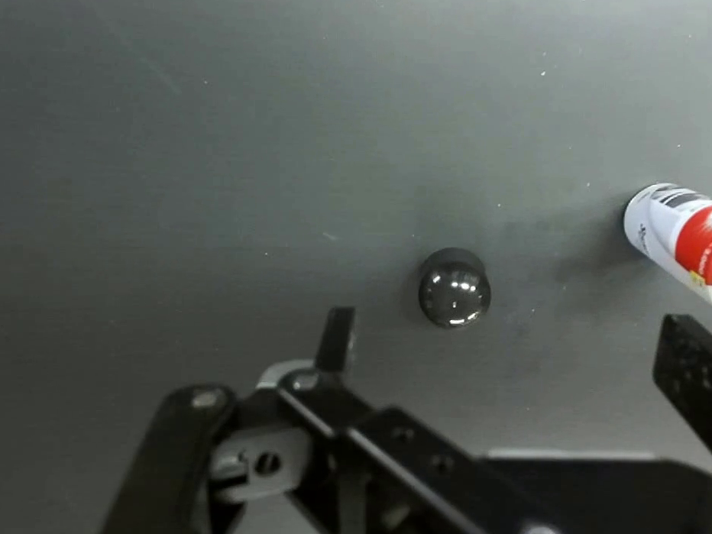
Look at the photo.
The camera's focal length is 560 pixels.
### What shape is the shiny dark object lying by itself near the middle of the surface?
Round, like a ball

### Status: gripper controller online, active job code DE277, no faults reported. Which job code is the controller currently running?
The active job code is DE277.

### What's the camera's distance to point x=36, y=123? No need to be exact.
17 inches

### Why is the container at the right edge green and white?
It isn't green and white; the container at the right edge is mostly red and white.

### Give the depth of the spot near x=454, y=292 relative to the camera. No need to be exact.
15 inches

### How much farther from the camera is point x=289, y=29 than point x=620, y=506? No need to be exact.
12 inches

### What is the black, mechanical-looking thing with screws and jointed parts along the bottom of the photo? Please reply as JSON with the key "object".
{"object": "robot gripper"}

